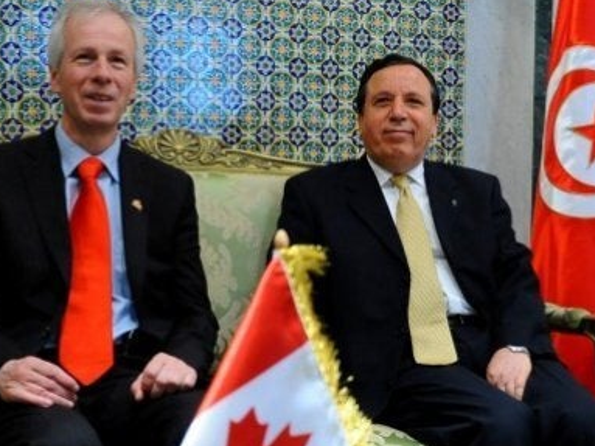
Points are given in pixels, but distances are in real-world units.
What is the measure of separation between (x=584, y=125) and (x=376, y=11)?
2.75 feet

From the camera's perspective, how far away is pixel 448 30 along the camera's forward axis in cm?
358

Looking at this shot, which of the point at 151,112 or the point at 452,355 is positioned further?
the point at 151,112

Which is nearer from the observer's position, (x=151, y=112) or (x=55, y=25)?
(x=55, y=25)

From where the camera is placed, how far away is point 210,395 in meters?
1.26

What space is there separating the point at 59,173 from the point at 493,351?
1.25 meters

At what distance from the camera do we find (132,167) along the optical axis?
2.52 metres

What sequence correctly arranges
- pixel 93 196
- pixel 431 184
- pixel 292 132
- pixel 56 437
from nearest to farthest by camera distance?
pixel 56 437 → pixel 93 196 → pixel 431 184 → pixel 292 132

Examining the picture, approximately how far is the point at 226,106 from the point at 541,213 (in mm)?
1149

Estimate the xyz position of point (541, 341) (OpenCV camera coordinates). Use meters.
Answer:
(0.68, 0.33, 2.68)

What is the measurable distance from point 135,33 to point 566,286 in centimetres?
173

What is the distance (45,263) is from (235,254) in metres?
0.67

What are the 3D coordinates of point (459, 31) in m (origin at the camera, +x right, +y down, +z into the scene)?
(0.60, -0.71, 3.60)

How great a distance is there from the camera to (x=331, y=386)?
135 cm

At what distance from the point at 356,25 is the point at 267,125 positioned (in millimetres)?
483

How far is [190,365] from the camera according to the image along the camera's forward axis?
7.65ft

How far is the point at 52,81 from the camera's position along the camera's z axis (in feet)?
8.27

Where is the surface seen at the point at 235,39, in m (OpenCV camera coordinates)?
(-0.21, -0.61, 3.30)

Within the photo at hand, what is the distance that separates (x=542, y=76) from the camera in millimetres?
3748

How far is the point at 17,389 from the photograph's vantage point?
2112mm

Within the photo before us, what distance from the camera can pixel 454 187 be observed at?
285cm

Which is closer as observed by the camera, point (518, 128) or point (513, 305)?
point (513, 305)

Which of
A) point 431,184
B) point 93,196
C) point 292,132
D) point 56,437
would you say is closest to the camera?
point 56,437
